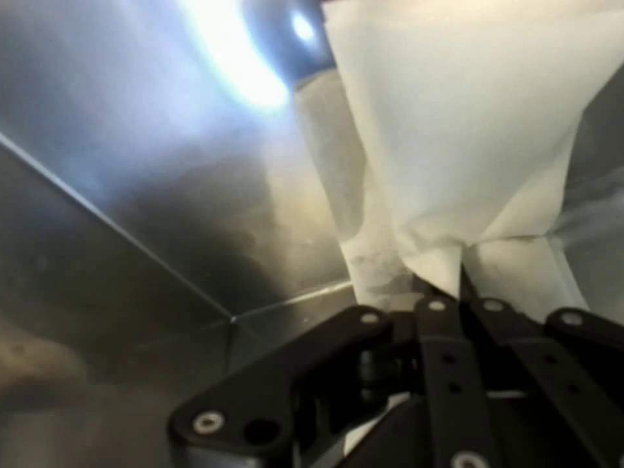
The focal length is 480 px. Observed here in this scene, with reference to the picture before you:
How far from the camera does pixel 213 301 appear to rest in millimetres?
208

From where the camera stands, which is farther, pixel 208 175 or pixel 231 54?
pixel 208 175

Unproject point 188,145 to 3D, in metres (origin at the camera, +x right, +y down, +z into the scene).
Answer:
(-0.036, -0.026, 0.145)

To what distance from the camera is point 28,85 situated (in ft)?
0.427

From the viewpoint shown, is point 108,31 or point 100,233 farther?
point 100,233

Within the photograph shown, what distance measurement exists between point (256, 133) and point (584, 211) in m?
0.117

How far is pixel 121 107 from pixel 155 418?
0.106 m

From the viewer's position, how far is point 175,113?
0.137 m

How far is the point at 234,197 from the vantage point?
0.162 m

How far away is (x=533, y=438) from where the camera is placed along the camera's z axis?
0.082 metres

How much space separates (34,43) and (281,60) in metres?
0.059

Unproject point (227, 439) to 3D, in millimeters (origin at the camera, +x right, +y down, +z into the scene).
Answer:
(-14, 35, 83)

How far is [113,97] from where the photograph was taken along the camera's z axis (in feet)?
0.436

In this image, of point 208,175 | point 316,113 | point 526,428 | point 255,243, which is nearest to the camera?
point 526,428

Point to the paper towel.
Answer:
[463,117]

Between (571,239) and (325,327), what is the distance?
0.107 metres

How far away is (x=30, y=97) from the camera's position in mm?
133

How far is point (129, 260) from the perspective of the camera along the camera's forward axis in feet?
0.582
